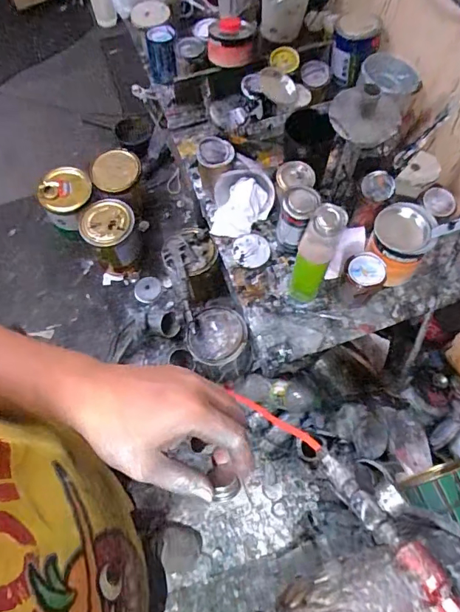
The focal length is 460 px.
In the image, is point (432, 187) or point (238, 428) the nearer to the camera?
point (238, 428)

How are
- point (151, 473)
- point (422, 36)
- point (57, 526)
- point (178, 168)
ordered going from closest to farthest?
point (57, 526) → point (151, 473) → point (422, 36) → point (178, 168)

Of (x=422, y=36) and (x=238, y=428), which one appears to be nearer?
(x=238, y=428)

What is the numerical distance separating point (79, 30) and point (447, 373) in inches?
89.61

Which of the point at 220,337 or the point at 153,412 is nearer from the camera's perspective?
the point at 153,412

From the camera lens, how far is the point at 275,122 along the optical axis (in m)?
0.973

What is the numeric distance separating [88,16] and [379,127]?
1940 mm

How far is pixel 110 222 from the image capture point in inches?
54.80

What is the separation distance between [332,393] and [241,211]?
0.517 meters

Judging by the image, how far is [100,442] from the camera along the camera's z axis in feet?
1.113

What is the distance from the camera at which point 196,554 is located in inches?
48.27

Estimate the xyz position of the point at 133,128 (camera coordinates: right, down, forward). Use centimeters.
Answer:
(-38.2, -70.1, 178.4)

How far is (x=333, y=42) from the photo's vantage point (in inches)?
40.68

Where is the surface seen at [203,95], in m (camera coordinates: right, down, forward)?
(-0.064, -0.507, 1.082)

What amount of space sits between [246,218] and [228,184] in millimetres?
85

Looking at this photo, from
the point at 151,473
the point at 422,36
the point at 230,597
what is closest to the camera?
the point at 151,473

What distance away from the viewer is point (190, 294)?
1277 millimetres

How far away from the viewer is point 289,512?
4.114 feet

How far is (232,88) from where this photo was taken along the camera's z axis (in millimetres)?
1087

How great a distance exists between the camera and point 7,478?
299 mm

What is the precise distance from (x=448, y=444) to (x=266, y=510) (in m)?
0.563

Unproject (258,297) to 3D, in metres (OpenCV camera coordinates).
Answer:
(0.056, -0.018, 0.904)

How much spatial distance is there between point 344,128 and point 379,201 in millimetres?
203
